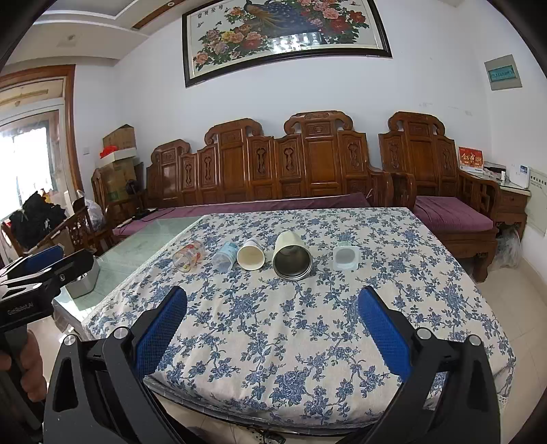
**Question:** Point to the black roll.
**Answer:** Black roll not found.

**Question:** Depth of the white paper cup from the viewer?
**Answer:** 0.54 m.

**Question:** How far away from the viewer does the blue-flowered tablecloth at 291,324 sit?
**Answer:** 0.36 m.

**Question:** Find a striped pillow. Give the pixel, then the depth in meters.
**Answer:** No striped pillow in this image.

**Question:** Nearer to camera: the spot at pixel 127,105, or the spot at pixel 383,148?
**Answer:** The spot at pixel 383,148.

**Question:** Camera distance of the spot at pixel 265,114?
**Answer:** 1.51 m.

